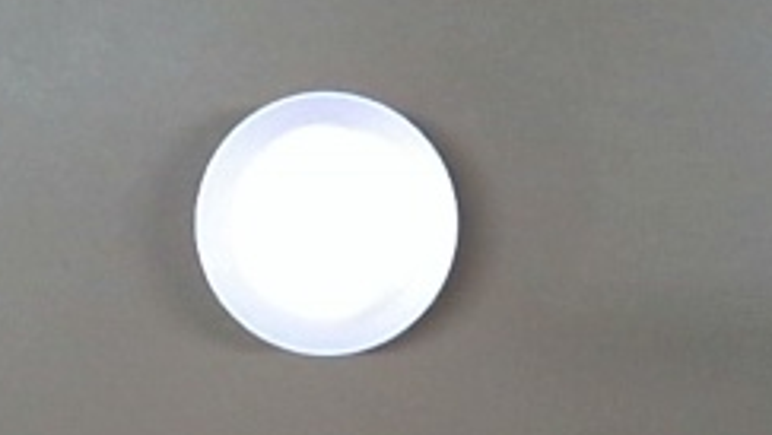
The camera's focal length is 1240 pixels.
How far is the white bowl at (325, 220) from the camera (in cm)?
58.2
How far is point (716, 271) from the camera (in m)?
0.605
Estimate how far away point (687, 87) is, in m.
0.590
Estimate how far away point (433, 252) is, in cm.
58.5
